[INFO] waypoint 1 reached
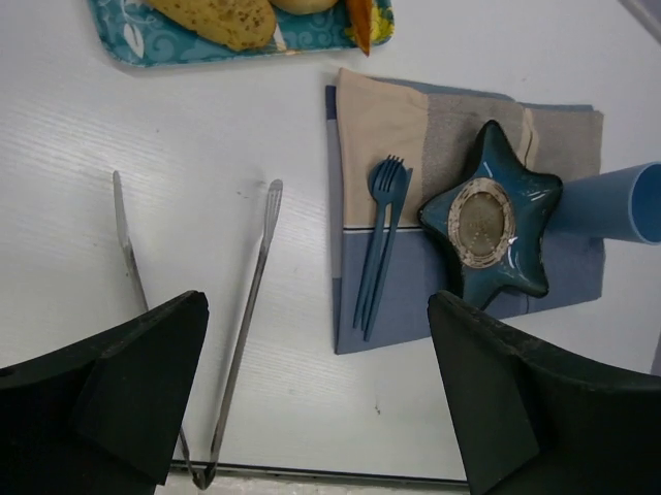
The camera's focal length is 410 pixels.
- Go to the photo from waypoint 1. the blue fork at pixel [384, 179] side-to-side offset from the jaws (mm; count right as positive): 58
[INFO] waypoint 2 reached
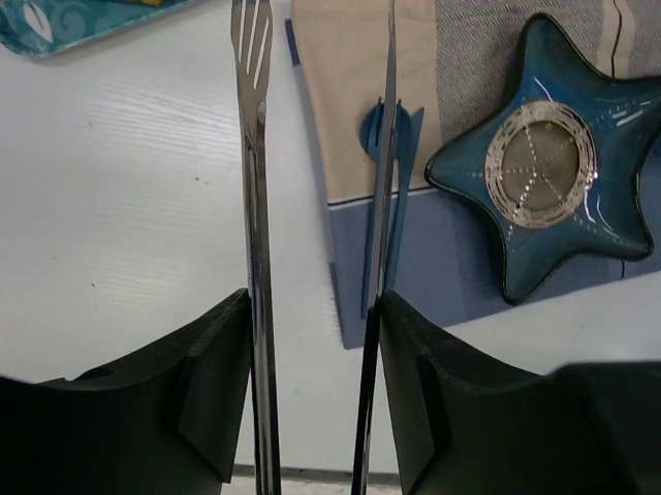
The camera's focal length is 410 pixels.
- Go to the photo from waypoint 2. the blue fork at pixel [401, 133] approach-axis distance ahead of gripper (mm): 188
